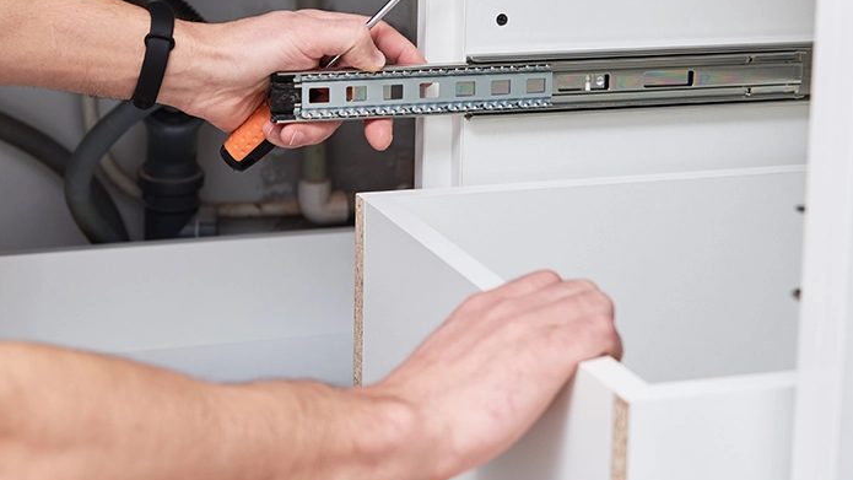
the black silicone wristband at column 155, row 54 end-to-end length ... 0.07 m
the metal slide rail track at column 550, row 84 depth ... 1.16 m
